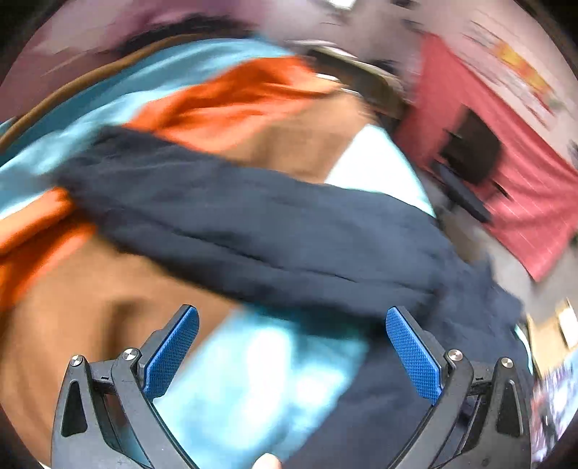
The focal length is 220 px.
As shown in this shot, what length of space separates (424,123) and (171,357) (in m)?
1.74

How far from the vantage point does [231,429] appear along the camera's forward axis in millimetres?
104

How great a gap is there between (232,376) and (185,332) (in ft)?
0.21

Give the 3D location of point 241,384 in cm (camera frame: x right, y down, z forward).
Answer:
(-3.3, 9.6, 12.6)

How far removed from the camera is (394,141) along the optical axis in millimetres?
1462

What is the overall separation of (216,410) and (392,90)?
1.06 meters

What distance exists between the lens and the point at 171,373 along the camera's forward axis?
7.1 cm

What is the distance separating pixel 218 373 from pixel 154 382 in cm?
8.1

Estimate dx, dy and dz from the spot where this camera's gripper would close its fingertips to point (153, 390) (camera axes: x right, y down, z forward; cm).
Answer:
(-4.7, 1.6, -7.8)

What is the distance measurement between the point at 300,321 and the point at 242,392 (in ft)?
0.23

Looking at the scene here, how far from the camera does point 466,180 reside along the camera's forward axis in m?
1.01

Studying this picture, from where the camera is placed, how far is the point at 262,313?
0.513ft

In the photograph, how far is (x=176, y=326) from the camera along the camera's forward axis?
0.08m

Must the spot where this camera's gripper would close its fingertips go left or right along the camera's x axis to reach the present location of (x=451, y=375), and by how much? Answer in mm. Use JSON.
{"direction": "right", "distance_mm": 55}

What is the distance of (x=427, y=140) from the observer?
4.046 ft

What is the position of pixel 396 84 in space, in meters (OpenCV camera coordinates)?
(0.450, -0.669, 0.675)

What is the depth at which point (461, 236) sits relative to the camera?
141.8 centimetres

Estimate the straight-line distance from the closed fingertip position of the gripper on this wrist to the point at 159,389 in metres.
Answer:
0.09

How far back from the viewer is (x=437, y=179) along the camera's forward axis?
4.467 ft

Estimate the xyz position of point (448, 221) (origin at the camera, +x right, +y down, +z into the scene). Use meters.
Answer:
(1.100, -0.148, 1.245)
